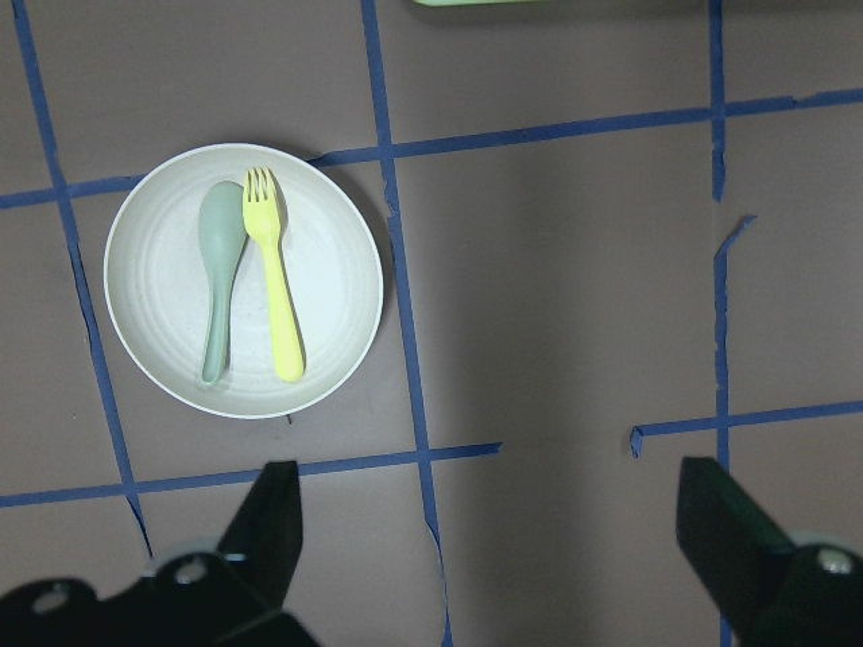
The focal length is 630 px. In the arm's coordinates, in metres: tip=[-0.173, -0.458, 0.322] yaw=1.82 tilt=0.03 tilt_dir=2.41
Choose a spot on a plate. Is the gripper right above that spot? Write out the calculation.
Plate: at (157, 293)
Going straight down, the gripper lands at: (456, 292)
Gap right in the picture ≈ -0.224 m
Gap up in the picture ≈ 0.007 m
Picture right, in the arm's axes = (cos(yaw), sin(yaw)) = (cos(1.82), sin(1.82)) = (-0.247, 0.969)
Picture up, in the arm's axes = (-sin(yaw), cos(yaw)) = (-0.969, -0.247)
Move = gap right × picture right + gap up × picture up = -0.224 × (-0.247, 0.969) + 0.007 × (-0.969, -0.247) = (0.049, -0.219) m
Goal = tip + move = (-0.173, -0.458) + (0.049, -0.219) = (-0.124, -0.677) m
Distance to move = √(0.049² + (-0.219)²) = 0.224 m
Lined up (within 0.02 m)? 0.224 ≥ 0.02, so no
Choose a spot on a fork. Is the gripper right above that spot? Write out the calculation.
Fork: at (262, 221)
Going straight down, the gripper lands at: (456, 292)
Gap right in the picture ≈ -0.138 m
Gap up in the picture ≈ 0.058 m
Picture right, in the arm's axes = (cos(yaw), sin(yaw)) = (cos(1.82), sin(1.82)) = (-0.247, 0.969)
Picture up, in the arm's axes = (-sin(yaw), cos(yaw)) = (-0.969, -0.247)
Move = gap right × picture right + gap up × picture up = -0.138 × (-0.247, 0.969) + 0.058 × (-0.969, -0.247) = (-0.022, -0.148) m
Goal = tip + move = (-0.173, -0.458) + (-0.022, -0.148) = (-0.195, -0.606) m
Distance to move = √((-0.022)² + (-0.148)²) = 0.150 m
Lined up (within 0.02 m)? 0.150 ≥ 0.02, so no
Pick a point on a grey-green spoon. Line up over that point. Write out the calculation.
Grey-green spoon: at (223, 236)
Going straight down, the gripper lands at: (456, 292)
Gap right in the picture ≈ -0.168 m
Gap up in the picture ≈ 0.047 m
Picture right, in the arm's axes = (cos(yaw), sin(yaw)) = (cos(1.82), sin(1.82)) = (-0.247, 0.969)
Picture up, in the arm's axes = (-sin(yaw), cos(yaw)) = (-0.969, -0.247)
Move = gap right × picture right + gap up × picture up = -0.168 × (-0.247, 0.969) + 0.047 × (-0.969, -0.247) = (-0.004, -0.174) m
Goal = tip + move = (-0.173, -0.458) + (-0.004, -0.174) = (-0.177, -0.632) m
Distance to move = √((-0.004)² + (-0.174)²) = 0.174 m
Already lined up (within 0.02 m)? 0.174 ≥ 0.02, so no
